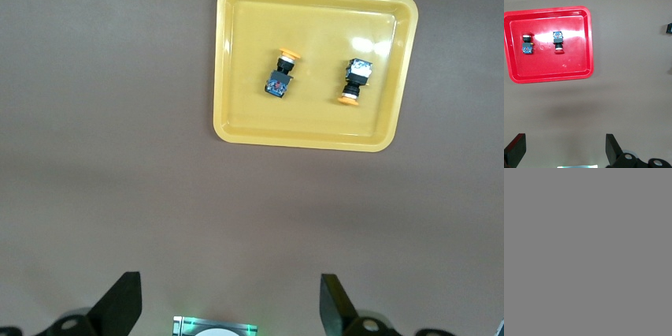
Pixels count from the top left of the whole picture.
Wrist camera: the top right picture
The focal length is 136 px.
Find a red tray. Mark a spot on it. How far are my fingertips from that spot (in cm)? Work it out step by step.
Where the fingertips would meet: at (566, 136), depth ≈ 16.4 cm
Red tray: at (510, 69), depth ≈ 52.0 cm
Ahead = object depth - fingertip depth = 52.0 - 16.4 = 35.6 cm
Right of the fingertips ≈ -23.7 cm
Down from the fingertips ≈ -12.3 cm
Straight-line distance = sqrt(ahead^2 + right^2 + down^2) = sqrt(35.6^2 + (-23.7)^2 + (-12.3)^2) = 44.5 cm
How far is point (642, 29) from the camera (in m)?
0.53
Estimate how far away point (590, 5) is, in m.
0.51
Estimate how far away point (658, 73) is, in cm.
56.6
